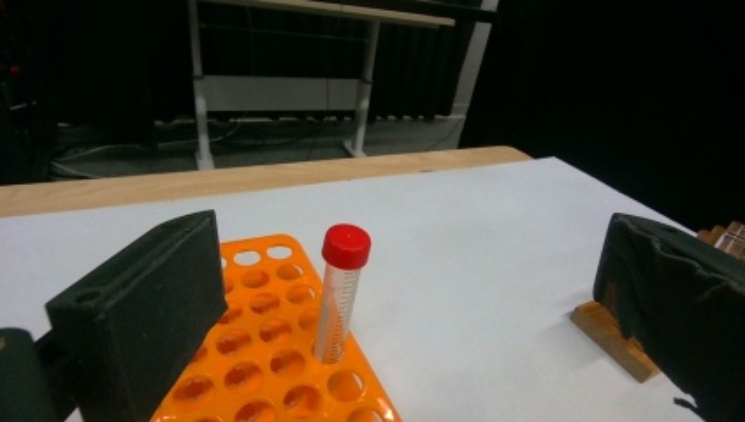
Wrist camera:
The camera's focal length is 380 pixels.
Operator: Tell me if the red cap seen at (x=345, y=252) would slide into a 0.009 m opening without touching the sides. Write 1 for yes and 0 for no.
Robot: 0
